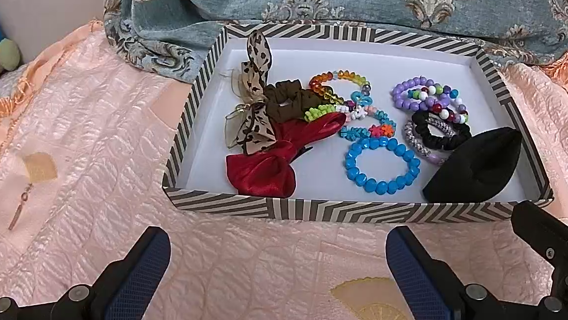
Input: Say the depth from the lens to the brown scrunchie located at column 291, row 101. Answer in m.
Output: I'd say 0.285 m.
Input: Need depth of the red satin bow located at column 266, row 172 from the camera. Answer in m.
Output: Looks like 0.233 m.
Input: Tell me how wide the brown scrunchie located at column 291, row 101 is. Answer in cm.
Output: That'd be about 4.8 cm.
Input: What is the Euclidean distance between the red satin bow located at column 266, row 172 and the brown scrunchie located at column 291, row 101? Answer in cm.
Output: Estimated: 8.4 cm.
